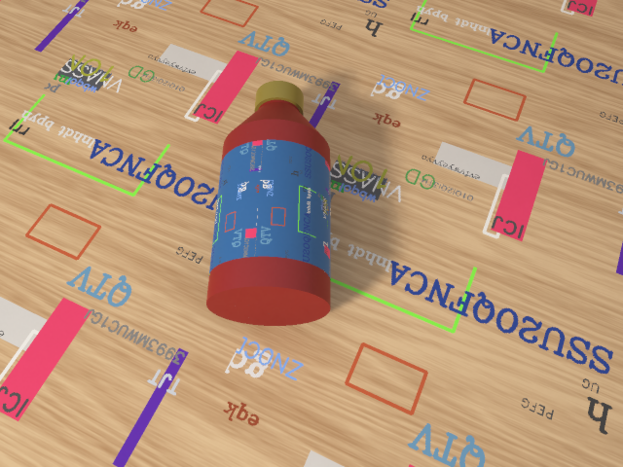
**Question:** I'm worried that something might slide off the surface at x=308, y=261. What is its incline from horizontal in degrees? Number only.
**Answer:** 39

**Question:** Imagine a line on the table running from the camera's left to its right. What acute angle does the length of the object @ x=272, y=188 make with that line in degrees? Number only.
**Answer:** 89

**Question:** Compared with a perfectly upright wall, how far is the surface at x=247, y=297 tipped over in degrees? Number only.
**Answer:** 0

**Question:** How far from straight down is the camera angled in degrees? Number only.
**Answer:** 26

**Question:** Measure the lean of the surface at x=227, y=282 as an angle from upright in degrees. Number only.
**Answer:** 55

